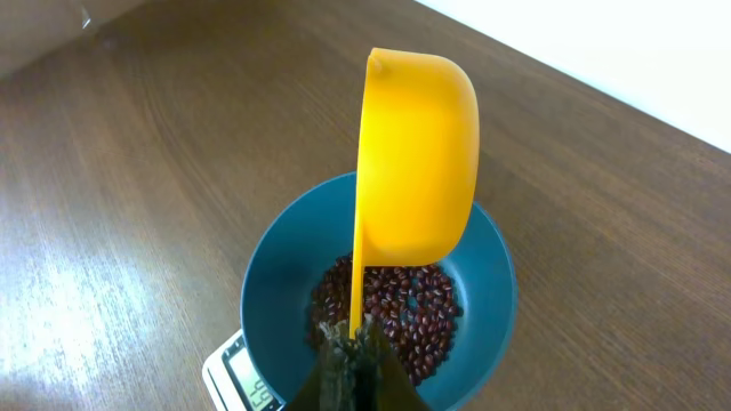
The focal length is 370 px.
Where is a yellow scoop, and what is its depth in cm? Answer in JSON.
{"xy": [419, 121], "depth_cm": 9.6}
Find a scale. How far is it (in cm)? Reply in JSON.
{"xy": [240, 393], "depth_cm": 28.9}
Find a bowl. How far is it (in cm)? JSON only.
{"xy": [305, 240], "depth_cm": 28.9}
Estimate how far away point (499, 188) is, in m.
0.36
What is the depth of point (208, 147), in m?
0.47
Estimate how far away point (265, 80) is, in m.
0.53
